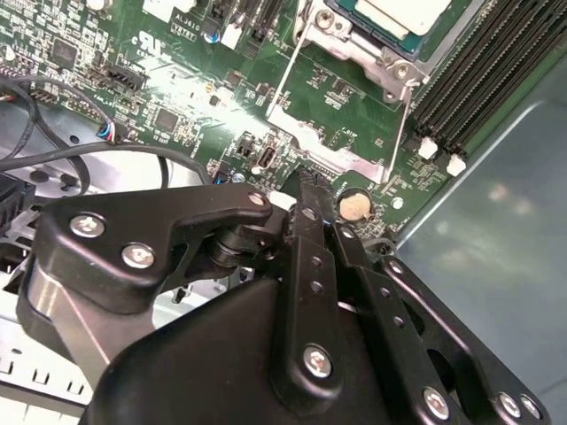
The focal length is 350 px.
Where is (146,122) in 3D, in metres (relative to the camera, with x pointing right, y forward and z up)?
(-0.076, 0.198, 0.050)

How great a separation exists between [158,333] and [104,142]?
6.52 inches

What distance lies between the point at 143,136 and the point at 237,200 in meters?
0.120

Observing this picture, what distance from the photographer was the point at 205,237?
110 millimetres

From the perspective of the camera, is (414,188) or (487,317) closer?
(487,317)

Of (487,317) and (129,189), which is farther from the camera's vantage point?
(129,189)

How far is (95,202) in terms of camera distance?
7.6 cm

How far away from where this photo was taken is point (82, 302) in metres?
0.066

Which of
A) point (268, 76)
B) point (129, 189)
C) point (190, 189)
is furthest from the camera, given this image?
point (129, 189)

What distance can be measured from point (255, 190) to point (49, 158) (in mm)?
137

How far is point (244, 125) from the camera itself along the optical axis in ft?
0.649

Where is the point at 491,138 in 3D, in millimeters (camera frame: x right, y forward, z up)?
(118, 197, 41)

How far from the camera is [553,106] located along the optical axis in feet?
0.558

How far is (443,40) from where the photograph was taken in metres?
0.170

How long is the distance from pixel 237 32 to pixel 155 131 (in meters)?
0.077

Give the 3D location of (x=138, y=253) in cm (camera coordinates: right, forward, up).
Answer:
(-2.9, 7.0, -0.9)

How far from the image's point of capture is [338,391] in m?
0.060

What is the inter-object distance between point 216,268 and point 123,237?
41 mm

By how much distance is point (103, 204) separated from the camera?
0.077 metres

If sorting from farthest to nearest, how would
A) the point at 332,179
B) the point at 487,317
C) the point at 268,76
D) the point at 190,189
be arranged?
1. the point at 332,179
2. the point at 268,76
3. the point at 487,317
4. the point at 190,189

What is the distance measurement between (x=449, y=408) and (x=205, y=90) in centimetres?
17.3

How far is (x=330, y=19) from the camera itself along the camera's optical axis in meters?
0.161

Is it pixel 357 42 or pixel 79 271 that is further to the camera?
pixel 357 42
